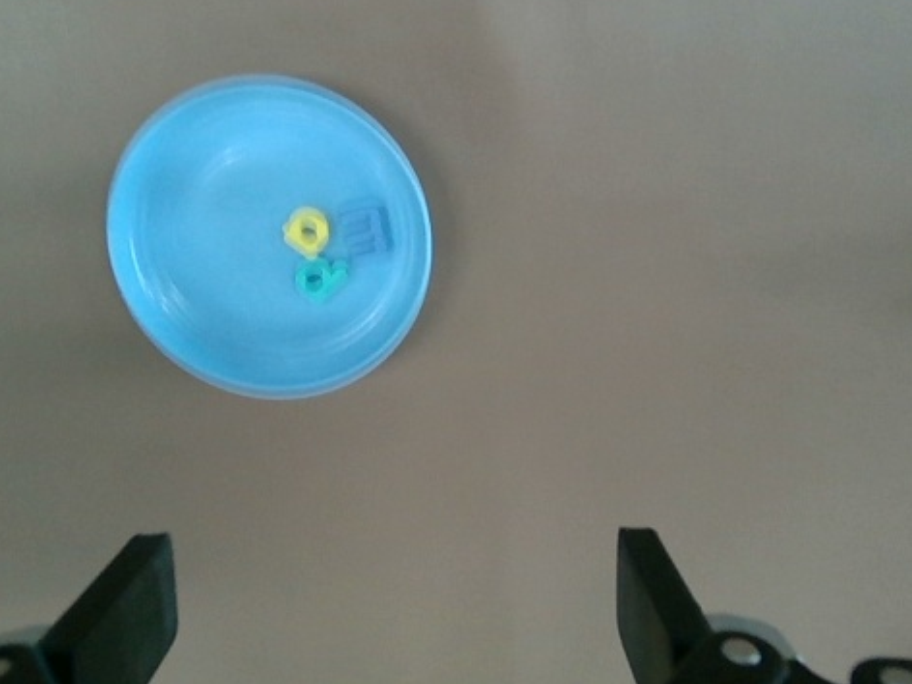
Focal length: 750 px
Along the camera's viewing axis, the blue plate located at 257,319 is 48.8 cm out.
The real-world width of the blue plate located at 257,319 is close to 19.5 cm.
